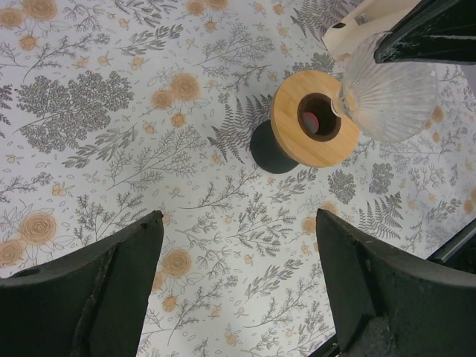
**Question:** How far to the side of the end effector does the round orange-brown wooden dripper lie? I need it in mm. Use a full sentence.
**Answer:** Seen from the wrist camera, the round orange-brown wooden dripper is offset from the fingertips by 86 mm to the right.

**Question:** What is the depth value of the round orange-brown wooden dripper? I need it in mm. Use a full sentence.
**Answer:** The depth of the round orange-brown wooden dripper is 341 mm.

